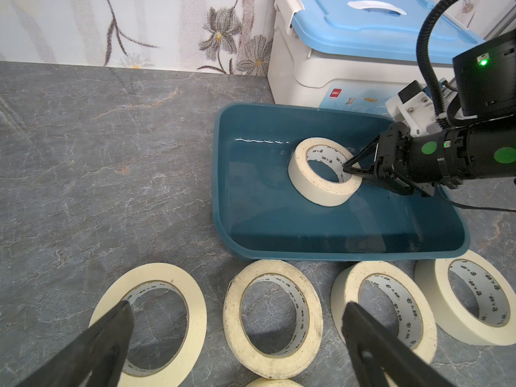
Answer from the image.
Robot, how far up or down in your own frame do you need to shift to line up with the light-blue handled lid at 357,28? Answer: 144 mm up
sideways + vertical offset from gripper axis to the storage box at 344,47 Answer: 148 mm right, then 119 mm up
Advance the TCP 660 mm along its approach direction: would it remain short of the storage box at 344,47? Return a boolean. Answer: False
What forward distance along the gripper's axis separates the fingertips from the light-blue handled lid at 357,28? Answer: 319 mm
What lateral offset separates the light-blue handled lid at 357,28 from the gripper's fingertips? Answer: 179 mm right
